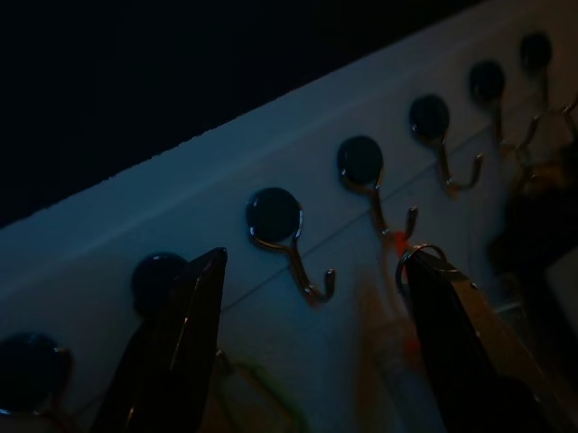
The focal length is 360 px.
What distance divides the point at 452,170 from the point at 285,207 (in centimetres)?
8.7

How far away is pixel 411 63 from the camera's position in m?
0.15

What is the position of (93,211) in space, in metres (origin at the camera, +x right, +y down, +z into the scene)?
(-0.058, -0.002, 0.106)

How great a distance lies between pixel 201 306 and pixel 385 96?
0.369 feet

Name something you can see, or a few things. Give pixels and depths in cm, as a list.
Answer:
- bare hook (294, 244): 12.8 cm

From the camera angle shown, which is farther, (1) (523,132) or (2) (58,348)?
(1) (523,132)

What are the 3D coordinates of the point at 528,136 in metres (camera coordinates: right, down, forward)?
(0.123, -0.042, 0.182)

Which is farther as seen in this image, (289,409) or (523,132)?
(523,132)

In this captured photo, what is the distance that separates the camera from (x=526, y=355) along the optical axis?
0.210ft

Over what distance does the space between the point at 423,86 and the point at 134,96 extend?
0.384 feet

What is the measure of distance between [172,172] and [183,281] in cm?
4.4

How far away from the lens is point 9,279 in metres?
0.10

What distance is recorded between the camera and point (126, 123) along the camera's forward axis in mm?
111

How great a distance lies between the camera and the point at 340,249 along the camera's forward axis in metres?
0.14

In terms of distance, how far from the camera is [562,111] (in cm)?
19.1

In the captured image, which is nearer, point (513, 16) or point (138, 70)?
point (138, 70)

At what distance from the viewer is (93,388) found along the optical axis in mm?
104

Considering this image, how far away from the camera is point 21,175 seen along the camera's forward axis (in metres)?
0.10
